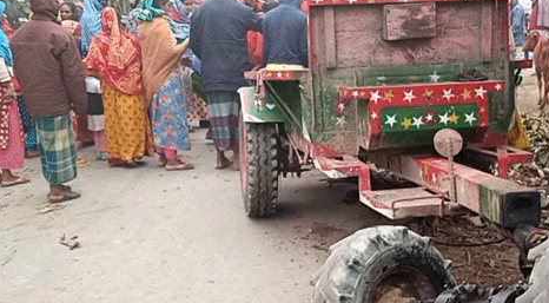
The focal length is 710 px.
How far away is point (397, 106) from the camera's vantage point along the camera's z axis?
13.5 feet

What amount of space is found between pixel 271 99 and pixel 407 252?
302cm

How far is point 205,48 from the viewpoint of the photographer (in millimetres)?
7664

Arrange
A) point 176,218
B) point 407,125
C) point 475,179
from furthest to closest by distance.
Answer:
point 176,218, point 407,125, point 475,179

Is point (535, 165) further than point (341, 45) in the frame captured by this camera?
Yes

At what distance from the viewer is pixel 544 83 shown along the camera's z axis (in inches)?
433

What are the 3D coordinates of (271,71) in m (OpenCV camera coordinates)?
(-0.02, -0.55, 4.90)

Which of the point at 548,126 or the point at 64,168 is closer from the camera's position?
the point at 64,168

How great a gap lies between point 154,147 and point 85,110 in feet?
5.87

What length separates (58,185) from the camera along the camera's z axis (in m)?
6.80

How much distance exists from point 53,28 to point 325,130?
331cm

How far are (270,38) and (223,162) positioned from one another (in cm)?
154

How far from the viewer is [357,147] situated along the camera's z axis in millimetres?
4580

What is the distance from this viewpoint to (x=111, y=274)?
4720 millimetres

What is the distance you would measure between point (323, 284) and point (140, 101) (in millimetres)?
6036

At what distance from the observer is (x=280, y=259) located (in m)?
4.76

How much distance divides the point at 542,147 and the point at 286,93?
98.7 inches

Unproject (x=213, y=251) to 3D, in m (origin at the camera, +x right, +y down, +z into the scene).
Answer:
(-0.43, 0.71, 5.05)

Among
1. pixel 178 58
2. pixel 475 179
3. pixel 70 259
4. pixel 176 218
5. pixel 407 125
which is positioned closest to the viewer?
pixel 475 179

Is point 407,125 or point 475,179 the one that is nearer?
point 475,179

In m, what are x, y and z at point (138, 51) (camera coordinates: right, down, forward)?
(-1.53, -1.13, 8.05)

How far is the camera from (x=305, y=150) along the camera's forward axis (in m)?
5.01

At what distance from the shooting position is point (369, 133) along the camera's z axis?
420 cm
